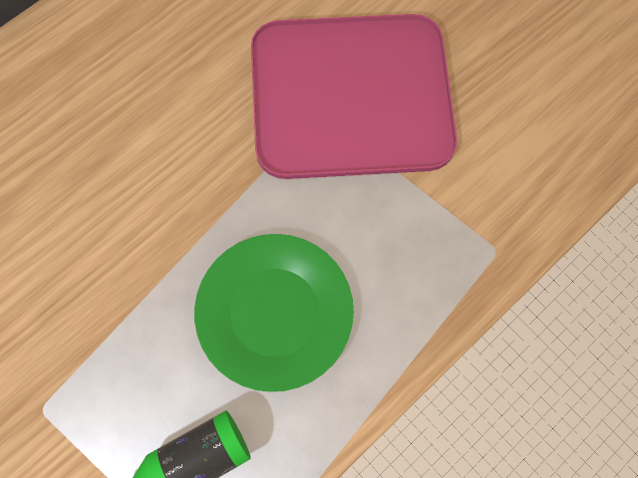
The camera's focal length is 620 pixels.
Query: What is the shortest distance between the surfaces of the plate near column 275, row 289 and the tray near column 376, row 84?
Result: 8 centimeters
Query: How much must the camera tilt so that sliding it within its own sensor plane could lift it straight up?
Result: 74 degrees
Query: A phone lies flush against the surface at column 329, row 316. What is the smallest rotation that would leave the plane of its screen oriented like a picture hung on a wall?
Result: 68 degrees
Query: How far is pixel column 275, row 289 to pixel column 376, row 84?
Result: 30 centimeters
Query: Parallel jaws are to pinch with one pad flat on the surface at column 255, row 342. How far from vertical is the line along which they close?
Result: 0 degrees
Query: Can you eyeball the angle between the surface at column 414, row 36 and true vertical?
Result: 90 degrees
